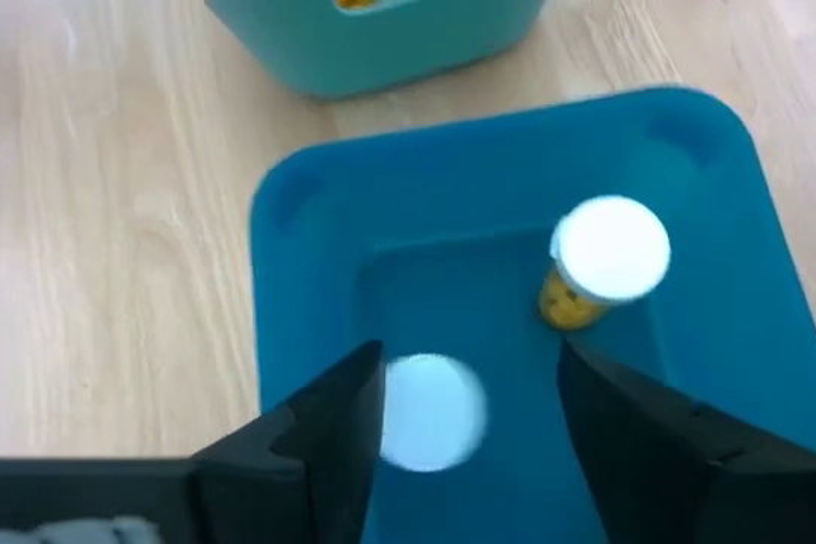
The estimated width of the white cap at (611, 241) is 2.7 cm.
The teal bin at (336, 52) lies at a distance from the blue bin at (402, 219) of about 6.4 cm.
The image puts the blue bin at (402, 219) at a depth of 16.7 cm.
